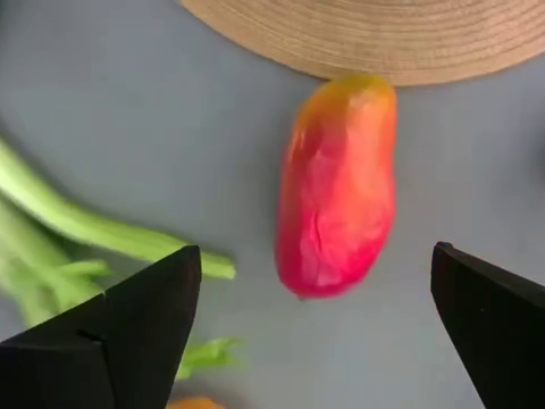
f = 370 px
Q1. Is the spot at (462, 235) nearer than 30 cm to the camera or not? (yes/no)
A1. Yes

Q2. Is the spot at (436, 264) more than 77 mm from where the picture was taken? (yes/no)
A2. Yes

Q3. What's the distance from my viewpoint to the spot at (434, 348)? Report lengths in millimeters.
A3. About 232 mm

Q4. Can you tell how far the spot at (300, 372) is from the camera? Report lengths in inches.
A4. About 9.5 in

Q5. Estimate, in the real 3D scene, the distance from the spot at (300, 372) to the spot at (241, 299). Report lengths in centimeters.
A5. About 6.3 cm

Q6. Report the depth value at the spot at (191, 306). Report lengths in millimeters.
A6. About 99 mm

